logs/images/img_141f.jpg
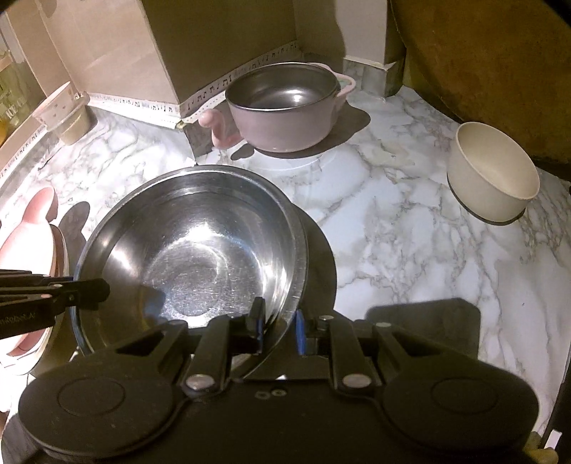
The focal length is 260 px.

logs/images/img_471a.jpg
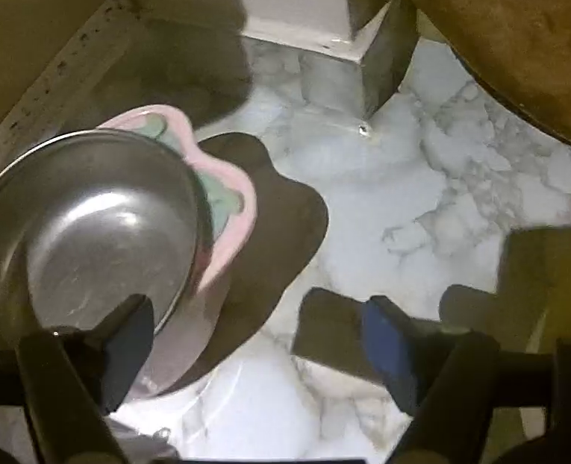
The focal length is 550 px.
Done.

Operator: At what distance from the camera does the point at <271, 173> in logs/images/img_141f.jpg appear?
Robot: 28.2 centimetres
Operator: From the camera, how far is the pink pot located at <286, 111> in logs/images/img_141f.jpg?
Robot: 22.5 centimetres
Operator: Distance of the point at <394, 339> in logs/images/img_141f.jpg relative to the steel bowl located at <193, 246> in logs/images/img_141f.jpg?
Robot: 17.6 centimetres
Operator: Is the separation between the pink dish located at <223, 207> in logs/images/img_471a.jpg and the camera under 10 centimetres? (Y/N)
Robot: N
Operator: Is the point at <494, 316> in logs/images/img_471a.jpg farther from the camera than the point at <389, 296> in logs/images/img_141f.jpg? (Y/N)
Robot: Y
